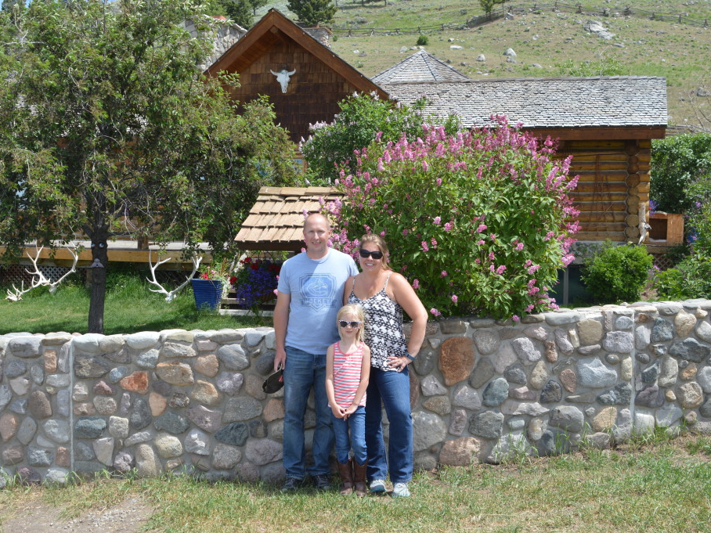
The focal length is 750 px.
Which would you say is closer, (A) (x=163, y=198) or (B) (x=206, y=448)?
(B) (x=206, y=448)

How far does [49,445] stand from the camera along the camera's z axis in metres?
5.37

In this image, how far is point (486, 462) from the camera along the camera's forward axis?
5.53 m

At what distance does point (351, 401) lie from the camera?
485cm

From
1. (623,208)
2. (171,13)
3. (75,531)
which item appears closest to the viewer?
(75,531)

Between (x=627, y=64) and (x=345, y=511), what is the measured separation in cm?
5774

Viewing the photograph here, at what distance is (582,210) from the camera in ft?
50.2

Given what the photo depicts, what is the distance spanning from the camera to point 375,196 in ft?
18.9

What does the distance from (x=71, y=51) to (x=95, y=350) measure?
530cm

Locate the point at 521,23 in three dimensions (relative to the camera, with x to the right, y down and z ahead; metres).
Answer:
(16.02, -23.57, 72.38)

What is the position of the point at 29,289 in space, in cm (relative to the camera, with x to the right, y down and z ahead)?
(-592, 43, 1348)

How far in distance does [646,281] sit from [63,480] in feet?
31.9

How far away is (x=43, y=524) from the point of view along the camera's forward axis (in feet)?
15.5

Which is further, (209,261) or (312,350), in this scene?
(209,261)

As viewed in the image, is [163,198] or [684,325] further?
[163,198]

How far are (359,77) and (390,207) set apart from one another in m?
10.8

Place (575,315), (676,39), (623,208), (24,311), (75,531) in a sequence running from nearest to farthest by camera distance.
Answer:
(75,531)
(575,315)
(24,311)
(623,208)
(676,39)

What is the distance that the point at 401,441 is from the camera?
497cm

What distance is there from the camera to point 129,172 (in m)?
10.1

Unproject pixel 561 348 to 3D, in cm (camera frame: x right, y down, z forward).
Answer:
(155, 62, 561)

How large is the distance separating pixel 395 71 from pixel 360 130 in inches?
529

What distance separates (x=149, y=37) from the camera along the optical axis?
9.62m

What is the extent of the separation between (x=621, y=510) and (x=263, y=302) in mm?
7756
